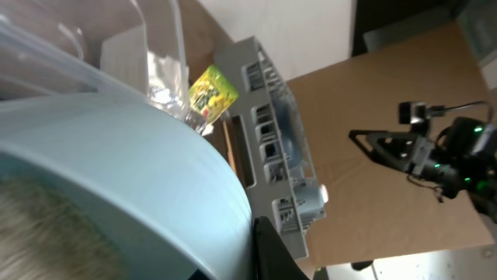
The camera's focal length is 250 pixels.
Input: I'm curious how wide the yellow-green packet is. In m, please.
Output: Around 0.061 meters
